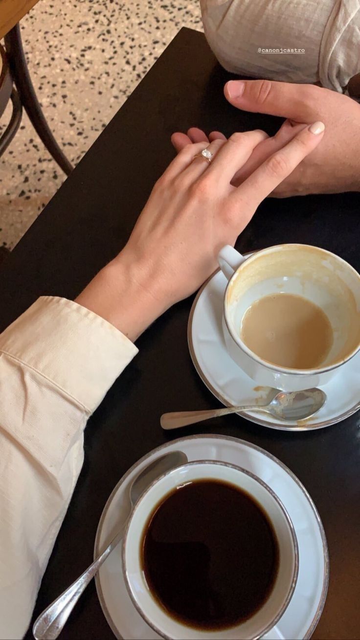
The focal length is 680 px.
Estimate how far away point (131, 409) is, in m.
0.50
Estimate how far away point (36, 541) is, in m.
0.45
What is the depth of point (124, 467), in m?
0.48
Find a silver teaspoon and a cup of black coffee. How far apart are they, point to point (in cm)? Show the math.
Silver teaspoon: pixel (275, 407), depth ≈ 47.5 cm
Cup of black coffee: pixel (210, 554), depth ≈ 43.8 cm
Offset across the image ≈ 10.1 cm
Depth offset = 47.5 - 43.8 = 3.7 cm
Straight-line distance = √(offset across the image² + depth offset²) = √(10.1² + 3.7²) = 10.8 cm
